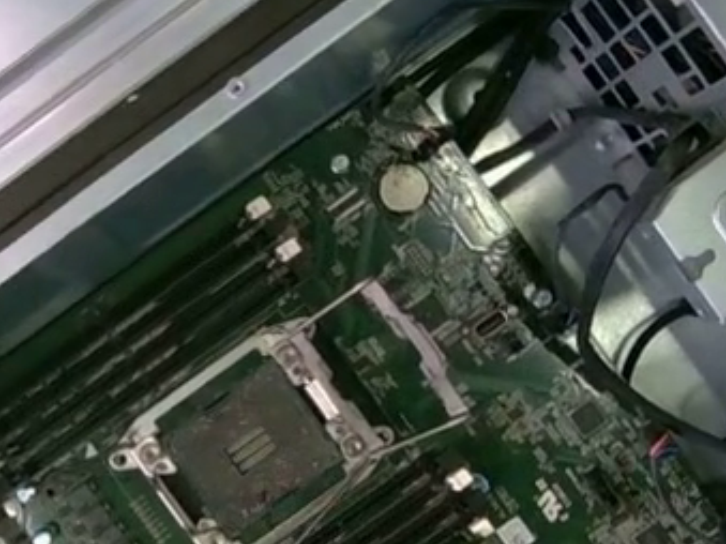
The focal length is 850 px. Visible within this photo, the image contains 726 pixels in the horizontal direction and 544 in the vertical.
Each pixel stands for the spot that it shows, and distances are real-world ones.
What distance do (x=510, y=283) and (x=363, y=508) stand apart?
0.112 m

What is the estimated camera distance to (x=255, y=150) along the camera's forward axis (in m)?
0.326

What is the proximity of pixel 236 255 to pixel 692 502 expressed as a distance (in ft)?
0.711

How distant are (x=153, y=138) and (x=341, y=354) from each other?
0.171 meters

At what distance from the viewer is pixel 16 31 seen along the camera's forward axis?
369 mm

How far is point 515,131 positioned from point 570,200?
3.8cm

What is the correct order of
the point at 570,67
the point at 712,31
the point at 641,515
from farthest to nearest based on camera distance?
the point at 570,67 > the point at 641,515 > the point at 712,31

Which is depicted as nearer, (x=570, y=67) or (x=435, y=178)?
(x=435, y=178)

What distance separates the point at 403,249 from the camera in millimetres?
362

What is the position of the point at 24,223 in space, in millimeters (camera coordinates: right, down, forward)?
(-81, -12, 197)

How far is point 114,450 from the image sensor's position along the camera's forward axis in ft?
1.109

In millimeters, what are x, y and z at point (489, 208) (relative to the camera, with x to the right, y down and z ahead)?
(51, -25, 369)

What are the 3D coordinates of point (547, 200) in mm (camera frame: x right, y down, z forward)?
(78, -30, 388)

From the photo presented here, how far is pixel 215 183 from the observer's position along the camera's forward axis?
32.9cm

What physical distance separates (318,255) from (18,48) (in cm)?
16.2

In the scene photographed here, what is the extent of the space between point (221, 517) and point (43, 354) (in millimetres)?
100

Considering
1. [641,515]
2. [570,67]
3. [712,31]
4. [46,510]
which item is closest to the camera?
[712,31]

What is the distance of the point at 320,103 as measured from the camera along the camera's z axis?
322 millimetres

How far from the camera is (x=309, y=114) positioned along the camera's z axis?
328 mm

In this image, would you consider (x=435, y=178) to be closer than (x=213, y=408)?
No

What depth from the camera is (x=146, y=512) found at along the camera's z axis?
13.28 inches

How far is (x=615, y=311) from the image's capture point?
0.387 meters
